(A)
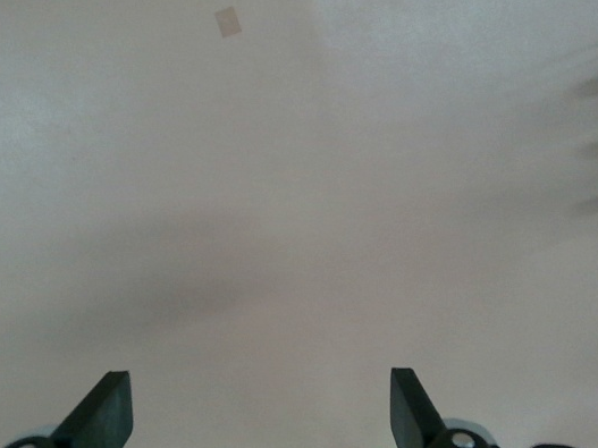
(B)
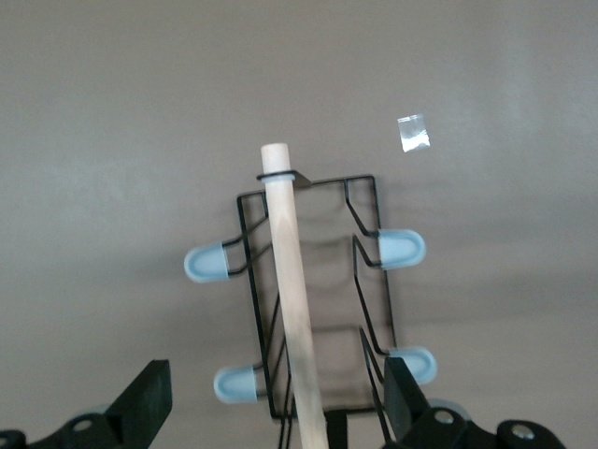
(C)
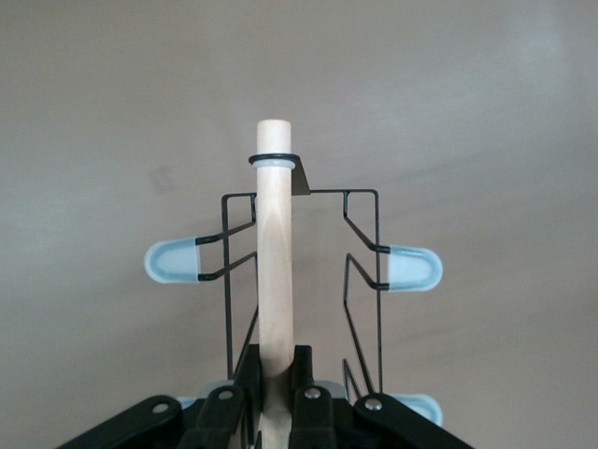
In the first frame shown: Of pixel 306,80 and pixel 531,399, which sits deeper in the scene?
pixel 531,399
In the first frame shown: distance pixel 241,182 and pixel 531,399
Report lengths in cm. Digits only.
52.0
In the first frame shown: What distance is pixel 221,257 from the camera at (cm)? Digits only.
57.5
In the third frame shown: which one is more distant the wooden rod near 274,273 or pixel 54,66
pixel 54,66
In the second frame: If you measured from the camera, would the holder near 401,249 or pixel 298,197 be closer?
holder near 401,249
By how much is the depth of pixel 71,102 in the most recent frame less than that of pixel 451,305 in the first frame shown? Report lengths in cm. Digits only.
18.1
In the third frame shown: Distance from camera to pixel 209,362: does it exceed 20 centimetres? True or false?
true
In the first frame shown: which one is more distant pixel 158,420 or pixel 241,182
pixel 158,420
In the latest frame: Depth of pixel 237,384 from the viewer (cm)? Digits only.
12.6
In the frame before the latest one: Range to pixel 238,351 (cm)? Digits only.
36.5
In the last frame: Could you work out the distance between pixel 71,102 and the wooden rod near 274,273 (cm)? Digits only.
42.0
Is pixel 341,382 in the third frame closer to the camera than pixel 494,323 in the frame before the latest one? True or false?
false
